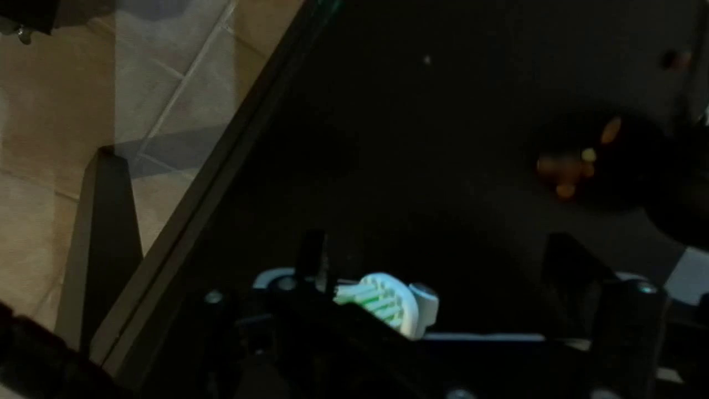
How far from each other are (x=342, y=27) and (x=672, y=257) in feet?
1.557

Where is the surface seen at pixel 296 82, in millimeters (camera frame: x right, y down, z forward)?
(-26, -51, 174)

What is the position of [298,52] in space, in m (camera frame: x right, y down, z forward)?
(-0.025, -0.064, 0.176)

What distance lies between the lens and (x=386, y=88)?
19.7cm

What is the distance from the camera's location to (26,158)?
64.5 centimetres

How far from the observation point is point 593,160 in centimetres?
30.6

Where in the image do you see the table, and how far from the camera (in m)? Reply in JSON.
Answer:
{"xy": [388, 139], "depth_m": 0.207}

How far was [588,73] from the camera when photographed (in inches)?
10.70

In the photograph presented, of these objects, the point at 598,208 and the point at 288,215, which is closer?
the point at 288,215

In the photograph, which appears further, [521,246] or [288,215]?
[521,246]

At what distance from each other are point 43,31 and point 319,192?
640mm

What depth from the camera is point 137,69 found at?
68.6 cm

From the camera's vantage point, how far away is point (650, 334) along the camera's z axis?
0.089 metres

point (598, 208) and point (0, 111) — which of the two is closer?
point (598, 208)

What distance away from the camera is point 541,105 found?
0.257 m

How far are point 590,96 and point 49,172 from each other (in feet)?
2.513

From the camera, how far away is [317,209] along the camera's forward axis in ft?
0.649

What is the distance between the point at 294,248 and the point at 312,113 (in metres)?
0.065

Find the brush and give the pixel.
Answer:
[388, 296]
